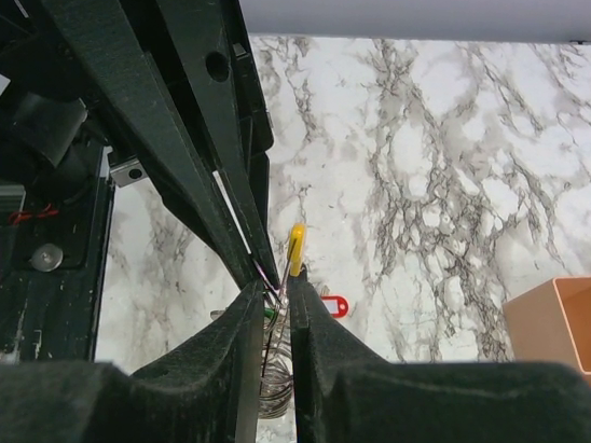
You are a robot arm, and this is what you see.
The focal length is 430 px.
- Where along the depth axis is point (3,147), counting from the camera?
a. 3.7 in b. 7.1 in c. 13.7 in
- c.
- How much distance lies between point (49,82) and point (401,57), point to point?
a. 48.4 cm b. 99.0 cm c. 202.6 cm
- a.
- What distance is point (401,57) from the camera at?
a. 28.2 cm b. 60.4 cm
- b.
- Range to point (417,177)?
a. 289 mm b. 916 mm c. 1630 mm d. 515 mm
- d.
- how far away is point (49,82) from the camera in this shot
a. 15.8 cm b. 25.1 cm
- b.
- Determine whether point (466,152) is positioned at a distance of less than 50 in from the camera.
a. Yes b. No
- a.
